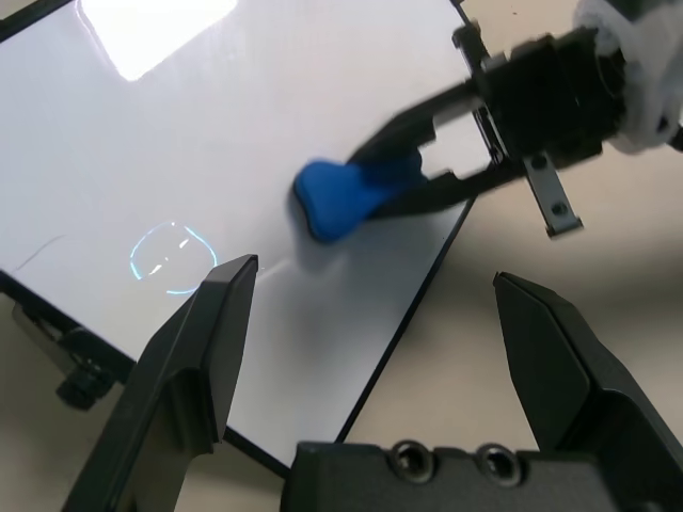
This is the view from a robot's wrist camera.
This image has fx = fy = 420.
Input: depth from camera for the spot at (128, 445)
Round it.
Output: Roughly 6 cm from the viewpoint.
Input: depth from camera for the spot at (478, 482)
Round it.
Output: Roughly 6 cm from the viewpoint.
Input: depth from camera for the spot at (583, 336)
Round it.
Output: Roughly 9 cm from the viewpoint.
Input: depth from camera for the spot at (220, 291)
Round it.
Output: Roughly 10 cm from the viewpoint.
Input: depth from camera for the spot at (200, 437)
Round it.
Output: Roughly 9 cm from the viewpoint.
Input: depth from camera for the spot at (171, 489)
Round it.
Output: Roughly 8 cm from the viewpoint.
